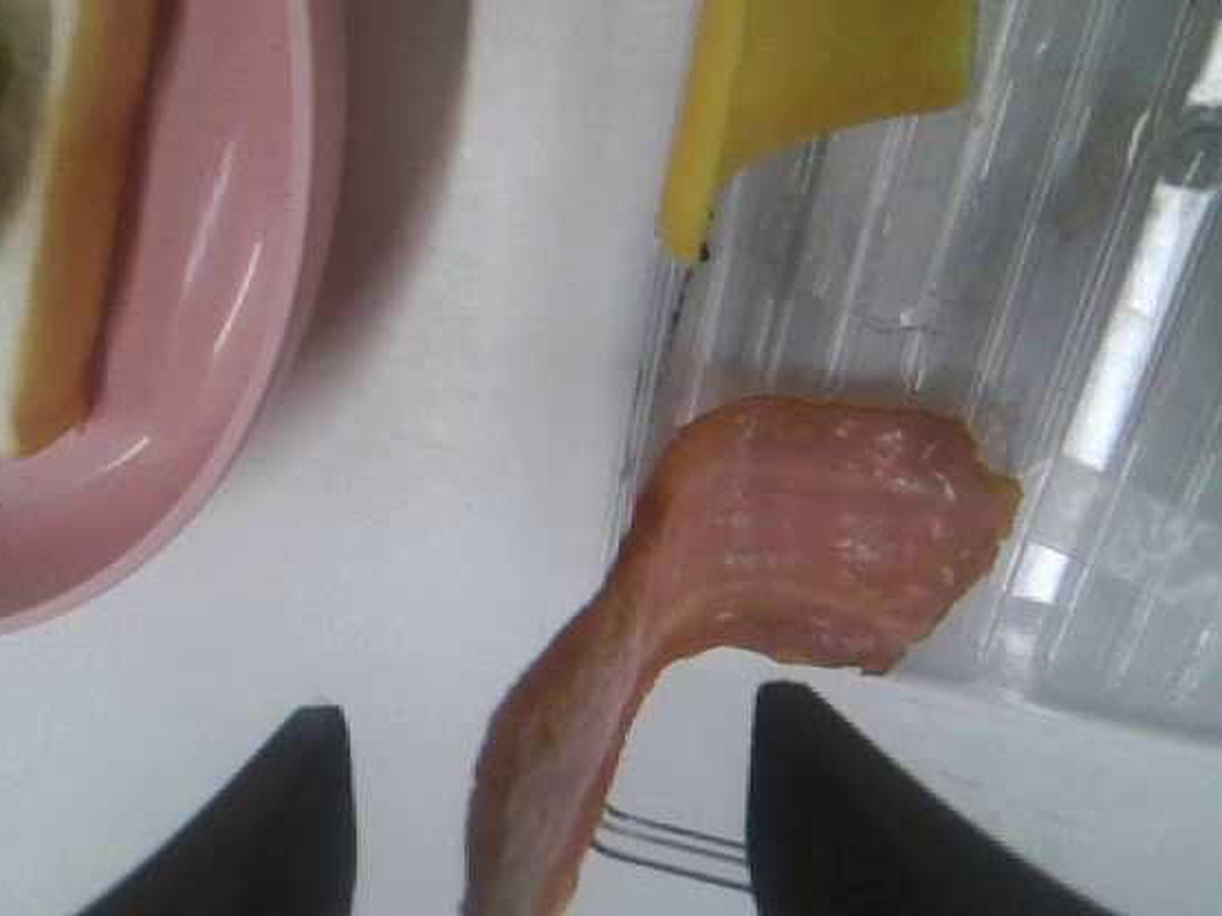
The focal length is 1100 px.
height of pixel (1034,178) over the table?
About 0.000 m.
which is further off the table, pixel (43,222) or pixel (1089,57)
Pixel (43,222).
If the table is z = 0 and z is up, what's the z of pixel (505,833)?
About 0.098 m.
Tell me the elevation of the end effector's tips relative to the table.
About 0.081 m.
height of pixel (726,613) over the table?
About 0.016 m.
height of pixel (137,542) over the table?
About 0.033 m.
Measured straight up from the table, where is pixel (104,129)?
About 0.018 m.
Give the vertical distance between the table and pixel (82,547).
About 0.024 m.
